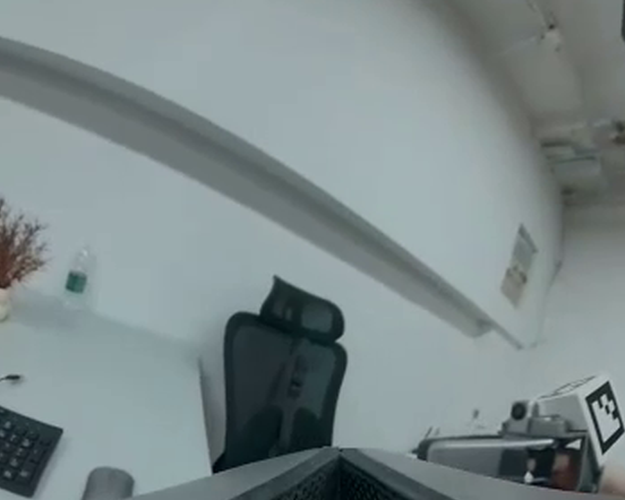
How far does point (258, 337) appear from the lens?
2.584 ft

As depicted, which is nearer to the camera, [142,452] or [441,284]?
[142,452]

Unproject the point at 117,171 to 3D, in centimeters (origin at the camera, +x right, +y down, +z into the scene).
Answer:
(-67.1, -30.2, 86.6)

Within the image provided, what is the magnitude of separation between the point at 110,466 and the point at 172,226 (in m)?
0.81

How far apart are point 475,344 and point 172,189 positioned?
6.819 feet

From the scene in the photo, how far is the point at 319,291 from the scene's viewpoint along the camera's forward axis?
1.19m

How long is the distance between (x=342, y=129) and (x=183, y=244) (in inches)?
28.98

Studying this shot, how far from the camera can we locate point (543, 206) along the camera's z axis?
185.9cm

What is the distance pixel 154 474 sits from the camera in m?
0.28

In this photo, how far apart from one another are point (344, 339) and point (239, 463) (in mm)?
769

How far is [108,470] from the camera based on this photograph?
9.67 inches

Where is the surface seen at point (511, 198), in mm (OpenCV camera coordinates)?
(1320, -416, 1611)

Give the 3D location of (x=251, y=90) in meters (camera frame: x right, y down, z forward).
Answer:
(-0.210, -0.556, 0.917)

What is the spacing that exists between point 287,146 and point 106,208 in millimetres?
657

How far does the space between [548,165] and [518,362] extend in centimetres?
176.6

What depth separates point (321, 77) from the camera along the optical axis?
103.4 centimetres

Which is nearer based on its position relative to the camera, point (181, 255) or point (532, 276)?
point (181, 255)

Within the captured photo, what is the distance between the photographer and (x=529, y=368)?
1.75m

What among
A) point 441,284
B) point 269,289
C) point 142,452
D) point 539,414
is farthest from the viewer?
point 441,284

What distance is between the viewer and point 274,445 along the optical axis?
0.68 m

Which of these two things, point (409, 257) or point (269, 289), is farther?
point (409, 257)

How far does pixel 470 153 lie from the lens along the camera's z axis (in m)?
1.41

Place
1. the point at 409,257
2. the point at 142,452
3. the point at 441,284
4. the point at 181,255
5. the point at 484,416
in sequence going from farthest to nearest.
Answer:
the point at 484,416
the point at 441,284
the point at 409,257
the point at 181,255
the point at 142,452
